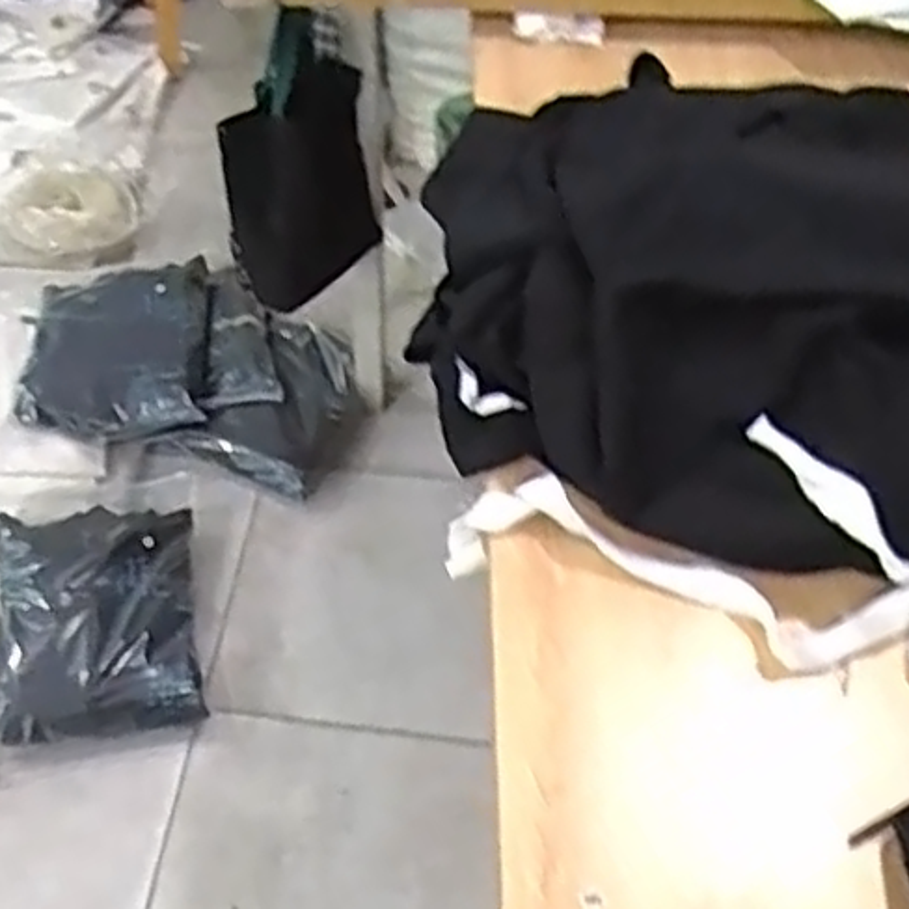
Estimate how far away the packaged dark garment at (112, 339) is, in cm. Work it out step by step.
Edges: (19, 381), (205, 381)
Real size ~ 27.1 cm
Size in pixels = 205 - 19 = 186 px
Focal length ~ 1140 px
Depth = focal length * real size / size in pixels = 1140 * 27.1 / 186 = 166.1 cm
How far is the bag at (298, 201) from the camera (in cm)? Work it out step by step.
Edges: (297, 72), (325, 288)
Real size ~ 25.4 cm
Size in pixels = sqrt((325 - 297)**2 + (288 - 72)**2) = 218 px
Depth = focal length * real size / size in pixels = 1140 * 25.4 / 218 = 132.8 cm
